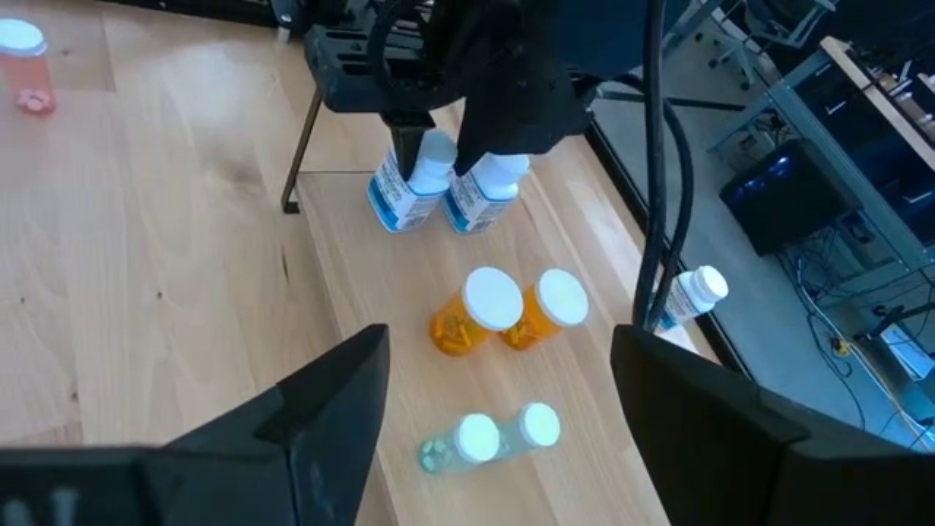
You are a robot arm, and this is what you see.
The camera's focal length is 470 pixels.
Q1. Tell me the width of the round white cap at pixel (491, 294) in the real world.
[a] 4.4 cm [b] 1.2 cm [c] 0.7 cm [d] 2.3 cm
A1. a

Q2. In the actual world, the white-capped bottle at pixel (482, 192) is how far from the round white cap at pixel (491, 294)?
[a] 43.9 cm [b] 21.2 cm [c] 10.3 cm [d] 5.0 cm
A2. c

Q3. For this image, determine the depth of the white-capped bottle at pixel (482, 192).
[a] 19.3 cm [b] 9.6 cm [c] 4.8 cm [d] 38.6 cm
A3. d

